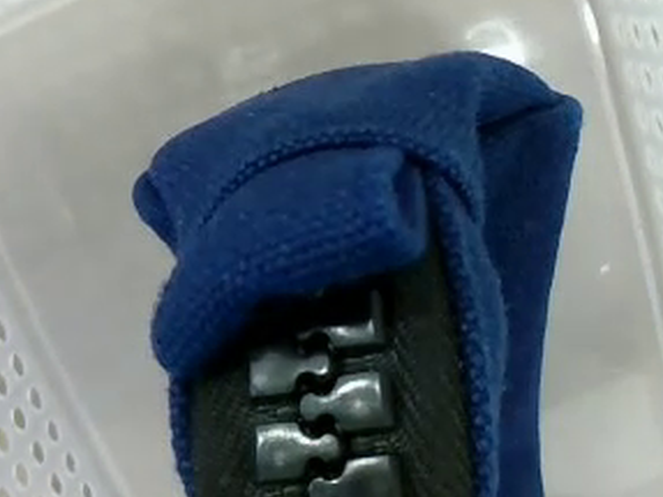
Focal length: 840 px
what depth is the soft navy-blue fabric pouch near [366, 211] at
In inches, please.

2.8 in, roughly.

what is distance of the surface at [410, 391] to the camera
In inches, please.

Its depth is about 2.7 in.

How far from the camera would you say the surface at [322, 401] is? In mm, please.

68 mm or so.

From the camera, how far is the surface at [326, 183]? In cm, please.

About 7.5 cm.

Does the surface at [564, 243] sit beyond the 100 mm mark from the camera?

yes

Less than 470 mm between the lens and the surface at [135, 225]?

yes

